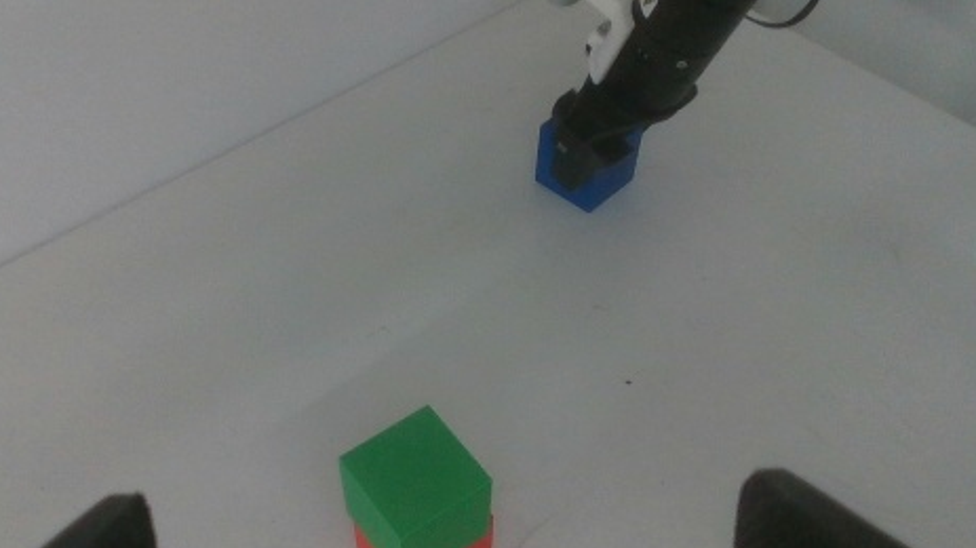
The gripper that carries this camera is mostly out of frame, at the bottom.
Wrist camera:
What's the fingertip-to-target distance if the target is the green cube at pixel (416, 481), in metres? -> 0.303 m
